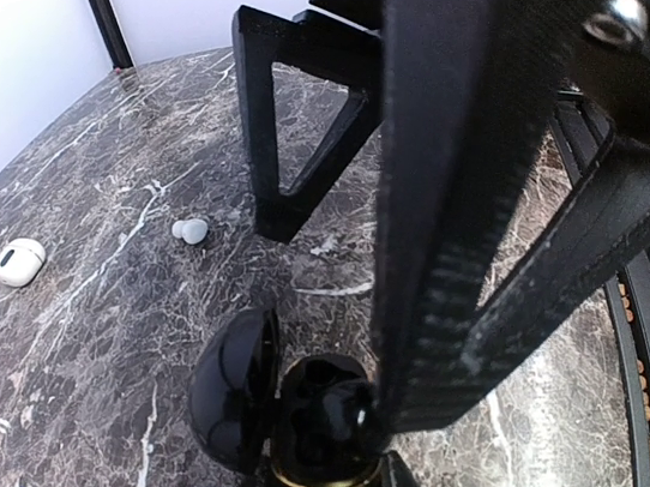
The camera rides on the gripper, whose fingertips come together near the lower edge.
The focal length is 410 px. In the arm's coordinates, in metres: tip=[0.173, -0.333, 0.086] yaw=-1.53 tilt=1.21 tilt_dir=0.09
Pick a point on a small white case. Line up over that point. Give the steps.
Small white case: at (19, 262)
Going straight down, the gripper lands at: (327, 470)
Gap right in the picture ≈ -0.260 m
Gap up in the picture ≈ 0.165 m
Picture right, in the arm's axes = (cos(yaw), sin(yaw)) = (cos(-1.53), sin(-1.53)) = (0.041, -0.999)
Picture up, in the arm's axes = (-sin(yaw), cos(yaw)) = (0.999, 0.041)
Move = gap right × picture right + gap up × picture up = -0.260 × (0.041, -0.999) + 0.165 × (0.999, 0.041) = (0.154, 0.267) m
Target = tip + move = (0.173, -0.333) + (0.154, 0.267) = (0.327, -0.066) m
Distance to move = √(0.154² + 0.267²) = 0.308 m
Lined up before moving (within 0.02 m)? 0.308 ≥ 0.02, so no
